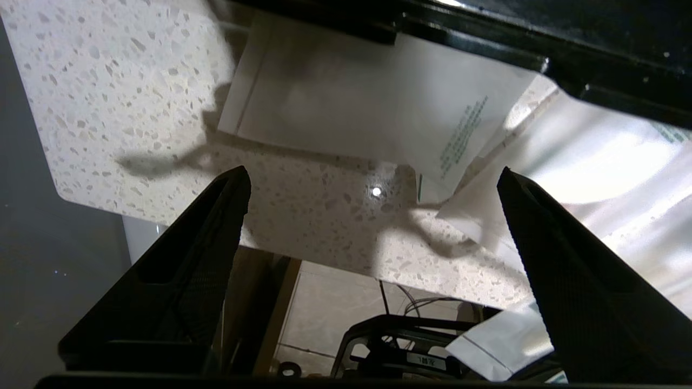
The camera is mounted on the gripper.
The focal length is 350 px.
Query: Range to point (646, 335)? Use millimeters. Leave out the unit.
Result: 71
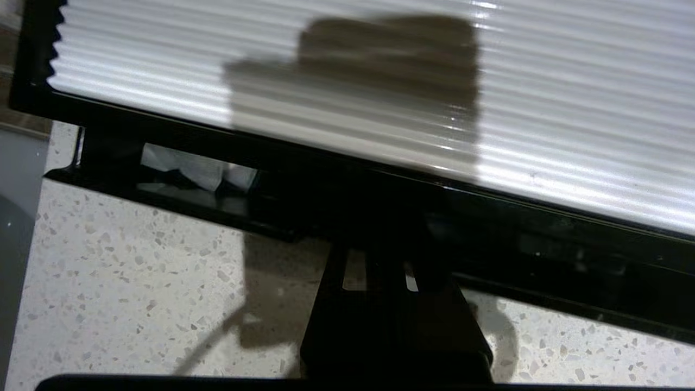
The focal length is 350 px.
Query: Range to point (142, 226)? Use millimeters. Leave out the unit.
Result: 168
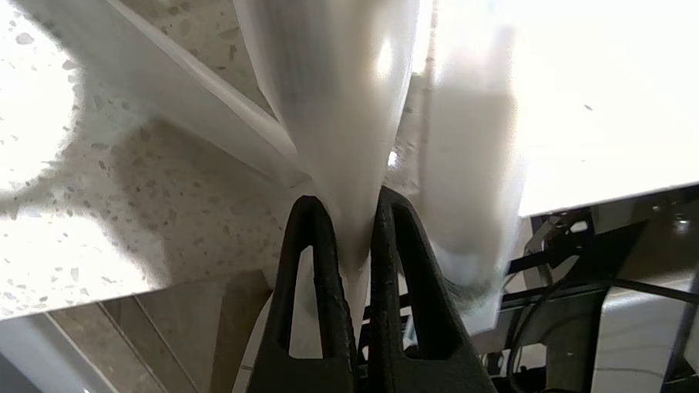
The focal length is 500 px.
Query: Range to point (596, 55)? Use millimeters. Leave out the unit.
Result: 146
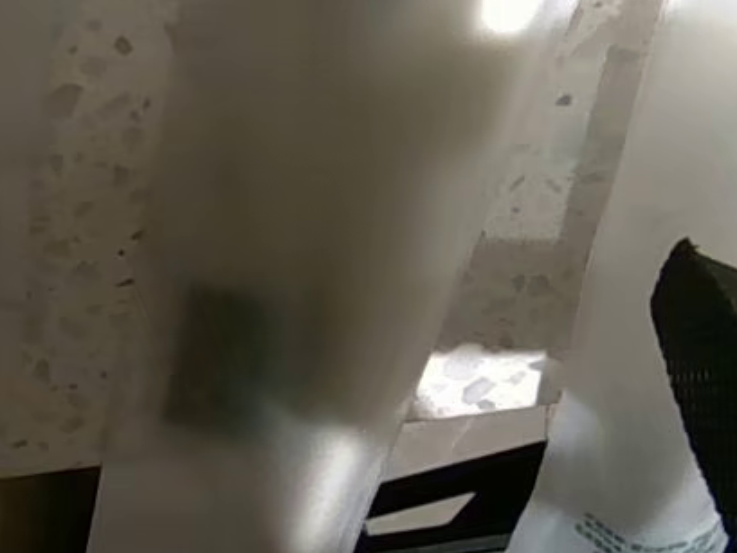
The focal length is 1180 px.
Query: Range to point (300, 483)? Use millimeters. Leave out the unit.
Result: 163
